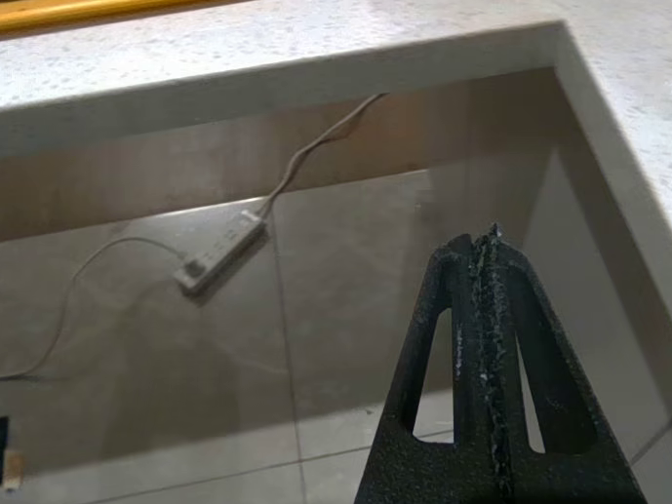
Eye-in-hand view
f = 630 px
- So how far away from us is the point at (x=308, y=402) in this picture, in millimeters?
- about 1136 mm
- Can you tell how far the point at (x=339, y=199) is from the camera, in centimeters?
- about 137.6 cm
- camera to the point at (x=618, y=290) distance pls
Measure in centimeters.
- about 42.3 cm
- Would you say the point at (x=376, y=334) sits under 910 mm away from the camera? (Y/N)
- N
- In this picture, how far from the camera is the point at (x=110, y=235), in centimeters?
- about 139.5 cm
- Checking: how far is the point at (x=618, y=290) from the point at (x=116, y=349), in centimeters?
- about 103.0 cm
